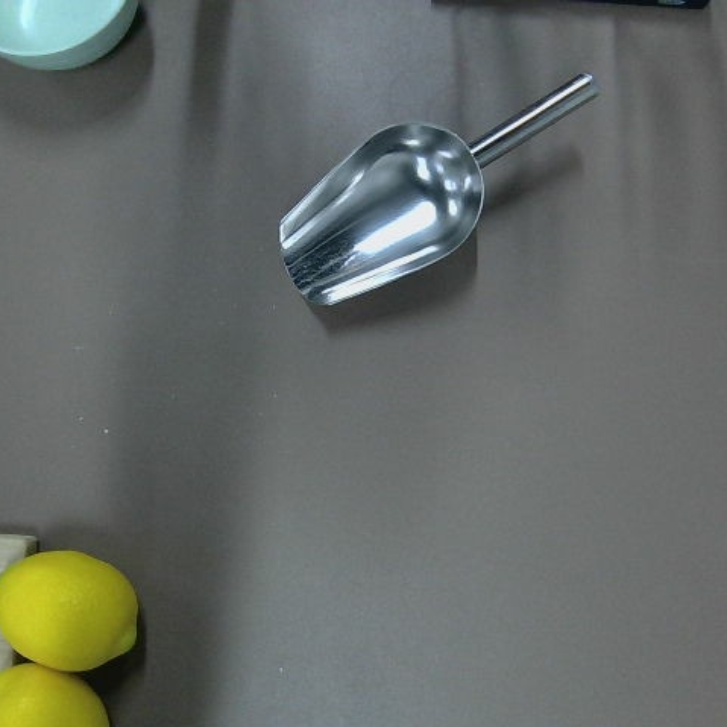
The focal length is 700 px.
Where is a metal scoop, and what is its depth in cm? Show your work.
Pixel: (399, 204)
Edges: (399, 125), (475, 221)
Apparent size = √((475 − 399)² + (221 − 125)²) = 122 px
True size ≈ 8.4 cm
Depth = focal length × true size / apparent size = 700 × 8.4 / 122 = 48.2 cm
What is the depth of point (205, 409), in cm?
48.6
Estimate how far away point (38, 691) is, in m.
0.410
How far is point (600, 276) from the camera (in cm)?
50.0
